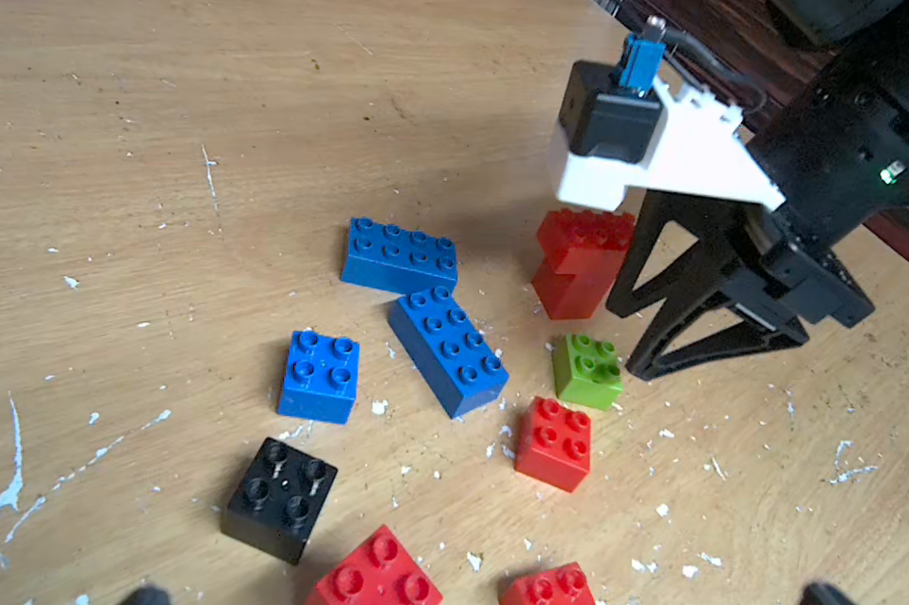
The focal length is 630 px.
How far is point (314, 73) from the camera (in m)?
0.483
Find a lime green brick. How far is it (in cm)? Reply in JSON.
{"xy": [589, 380], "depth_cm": 33.9}
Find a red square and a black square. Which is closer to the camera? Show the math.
Red square: at (557, 431), depth ≈ 30.7 cm
Black square: at (274, 505), depth ≈ 23.3 cm
Depths: 23.3 < 30.7
Closer to the camera: black square
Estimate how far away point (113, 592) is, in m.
0.213
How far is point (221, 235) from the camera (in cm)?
33.8
